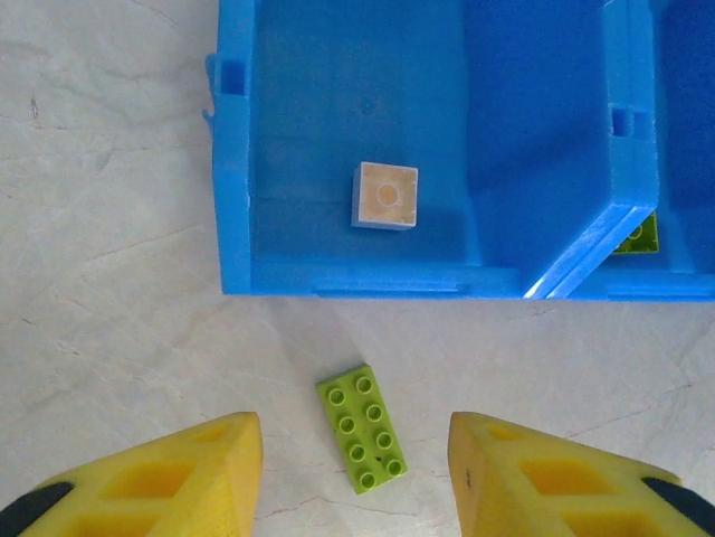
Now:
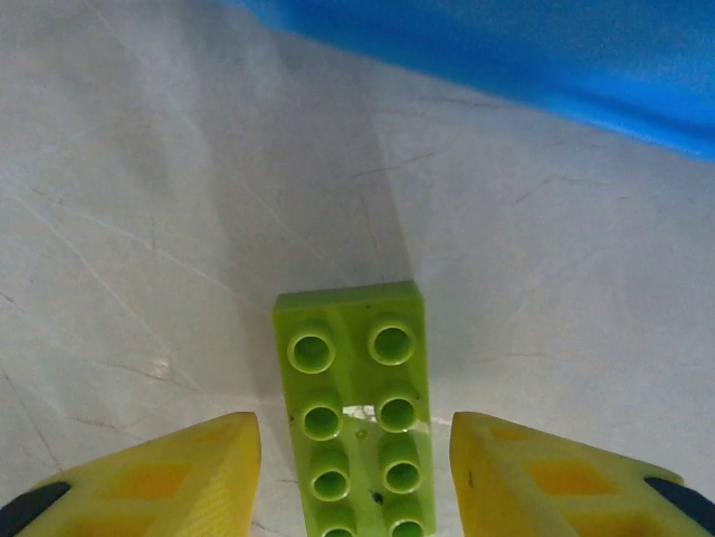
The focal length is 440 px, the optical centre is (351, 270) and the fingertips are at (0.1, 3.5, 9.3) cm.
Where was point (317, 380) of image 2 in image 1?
[341, 408]
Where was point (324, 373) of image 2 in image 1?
[343, 403]
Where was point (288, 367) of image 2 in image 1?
[330, 405]
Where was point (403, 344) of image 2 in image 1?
[368, 384]
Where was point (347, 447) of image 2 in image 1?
[360, 435]
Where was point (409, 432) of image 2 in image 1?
[381, 419]
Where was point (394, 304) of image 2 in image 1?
[361, 371]
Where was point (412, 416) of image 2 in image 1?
[380, 412]
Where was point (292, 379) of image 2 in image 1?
[332, 410]
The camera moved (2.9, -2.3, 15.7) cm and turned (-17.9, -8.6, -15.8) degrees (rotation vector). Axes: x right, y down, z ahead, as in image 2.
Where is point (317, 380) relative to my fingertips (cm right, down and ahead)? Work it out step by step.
Same point in image 1: (341, 408)
Lens distortion: small
Corrected for the turn = (341, 408) rotated by (17.9, 8.6, 15.8) degrees = (389, 269)
Shift in y = 269 - 380 = -111 px
Pixels from centre = 269 - 270 = -1 px
Depth = (focal length · move down - pixels from centre · move ahead) / shift = (440 · (-2.3) - (-1) · 15.7) / (-111) = (-1012 - (-15.7)) / (-111) = -996.3 / (-111) = 9.0 cm
Right of the camera = (x - centre x) · depth / focal length = (317 - 351) · 9.0 / 440 = -0.7 cm
Down from the camera = (y - centre y) · depth / focal length = (380 - 270) · 9.0 / 440 = 2.2 cm
From the fingertips = (right, down, depth) - fingertips = (-0.7, 2.2, 9.0) - (0.1, 3.5, 9.3) = (-0.8, -1.3, -0.3) cm
Is that point where the fingertips would close? maybe
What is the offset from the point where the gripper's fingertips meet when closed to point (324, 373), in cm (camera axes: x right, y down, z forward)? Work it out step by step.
Same point in image 1: (343, 403)
Lens distortion: small
Corrected for the turn = (343, 403) rotated by (17.9, 8.6, 15.8) degrees = (392, 265)
Shift in y = 265 - 373 = -108 px
Pixels from centre = 265 - 270 = -5 px
Depth = (focal length · move down - pixels from centre · move ahead) / shift = (440 · (-2.3) - (-5) · 15.7) / (-108) = (-1012 - (-78.5)) / (-108) = -933.5 / (-108) = 8.6 cm
Right of the camera = (x - centre x) · depth / focal length = (324 - 351) · 8.6 / 440 = -0.5 cm
Down from the camera = (y - centre y) · depth / focal length = (373 - 270) · 8.6 / 440 = 2.0 cm
From the fingertips = (right, down, depth) - fingertips = (-0.5, 2.0, 8.6) - (0.1, 3.5, 9.3) = (-0.6, -1.5, -0.7) cm
Is that point where the fingertips would close? maybe
